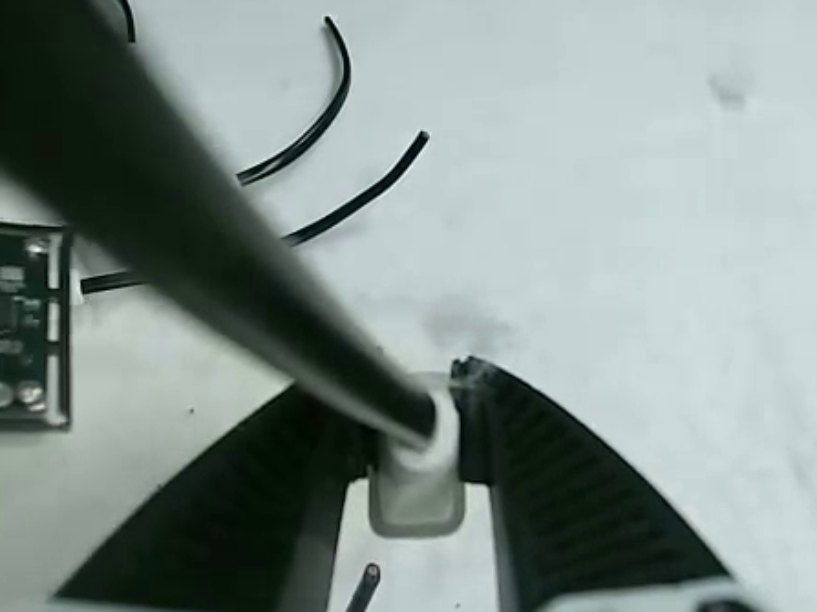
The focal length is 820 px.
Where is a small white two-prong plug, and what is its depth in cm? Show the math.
Pixel: (415, 499)
Edges: (381, 457), (458, 454)
Span in pixels = √((458 − 381)² + (457 − 454)²) = 77 px
Actual span ≈ 1.1 cm
Distance from the camera = focal length × actual span / span in pixels = 820 × 1.1 / 77 = 11.7 cm
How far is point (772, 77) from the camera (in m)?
0.375
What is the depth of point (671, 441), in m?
0.246
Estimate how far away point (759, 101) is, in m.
0.362
